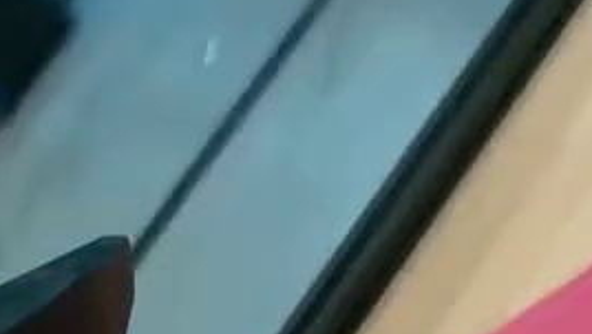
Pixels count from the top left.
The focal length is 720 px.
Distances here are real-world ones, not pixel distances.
(1) Any idea how far the spot at pixel (x=524, y=195) is from the spot at pixel (x=363, y=326)? Roughly is fine.
Solution: The actual distance between the spot at pixel (x=524, y=195) and the spot at pixel (x=363, y=326) is close to 0.10 meters.
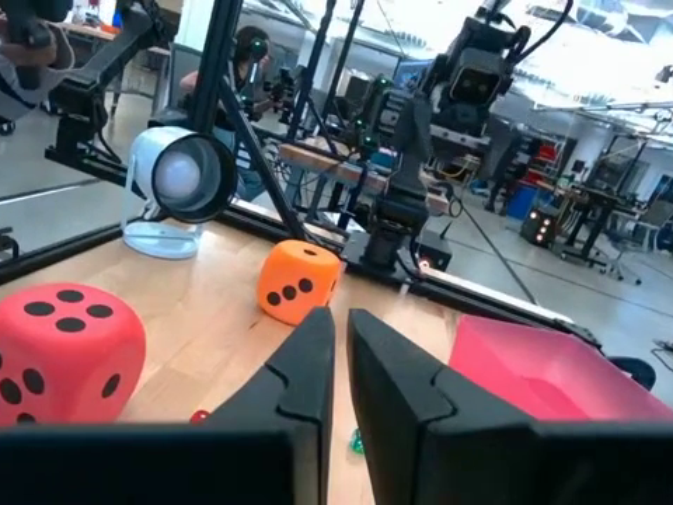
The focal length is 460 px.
(2) Any idea how far the spot at pixel (x=415, y=382) is from the spot at pixel (x=246, y=204)? Roughly is fine.
Solution: The actual distance between the spot at pixel (x=415, y=382) and the spot at pixel (x=246, y=204) is close to 0.83 meters.
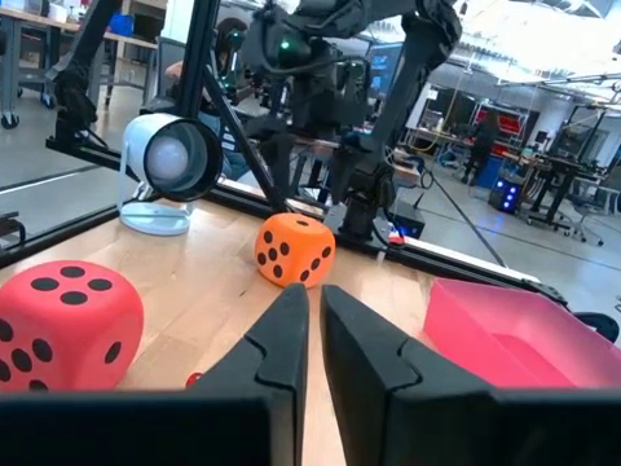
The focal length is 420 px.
(3) Any idea how far the spot at pixel (x=343, y=95) is from the spot at pixel (x=568, y=181)? Roughly is fine.
Solution: The actual distance between the spot at pixel (x=343, y=95) and the spot at pixel (x=568, y=181) is close to 5.33 meters.
